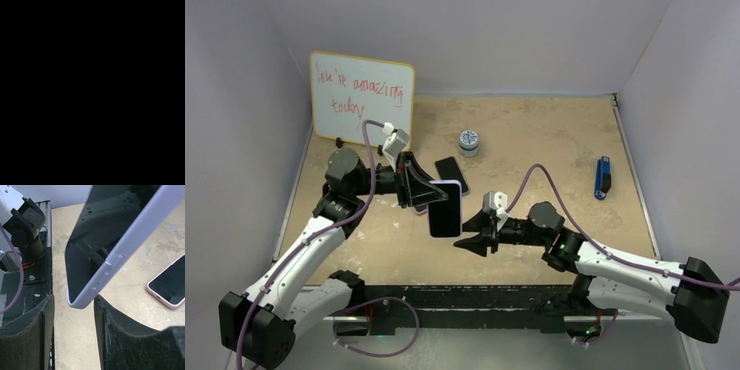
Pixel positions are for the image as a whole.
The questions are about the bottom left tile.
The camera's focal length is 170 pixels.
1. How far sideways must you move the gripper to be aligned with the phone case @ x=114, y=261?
About 2.3 centimeters to the right.
